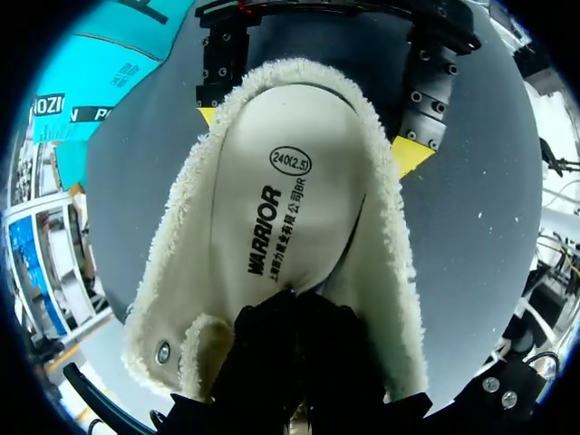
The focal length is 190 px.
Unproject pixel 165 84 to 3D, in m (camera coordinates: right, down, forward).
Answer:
(-0.128, -0.135, 0.116)

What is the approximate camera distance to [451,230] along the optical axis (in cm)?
9.2

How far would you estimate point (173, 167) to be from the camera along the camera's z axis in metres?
0.128

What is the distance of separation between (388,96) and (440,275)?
0.118 m

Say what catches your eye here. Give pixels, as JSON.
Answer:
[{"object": "insole", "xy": [281, 200]}]

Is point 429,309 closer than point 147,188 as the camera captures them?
Yes

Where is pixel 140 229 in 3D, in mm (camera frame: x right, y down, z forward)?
(-163, 7, 153)

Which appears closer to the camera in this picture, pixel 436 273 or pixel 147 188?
pixel 436 273

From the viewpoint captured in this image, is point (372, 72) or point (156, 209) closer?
point (372, 72)

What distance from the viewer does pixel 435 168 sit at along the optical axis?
0.088 meters

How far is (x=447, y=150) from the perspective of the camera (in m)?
0.083

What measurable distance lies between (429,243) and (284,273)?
90 millimetres

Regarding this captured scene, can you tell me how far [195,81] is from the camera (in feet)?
0.359

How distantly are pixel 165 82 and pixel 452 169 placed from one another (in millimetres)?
250

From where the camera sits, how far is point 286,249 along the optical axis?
0.318 ft

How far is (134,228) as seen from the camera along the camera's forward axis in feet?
0.512

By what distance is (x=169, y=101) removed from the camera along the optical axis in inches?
4.66

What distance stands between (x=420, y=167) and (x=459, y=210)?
0.133 feet
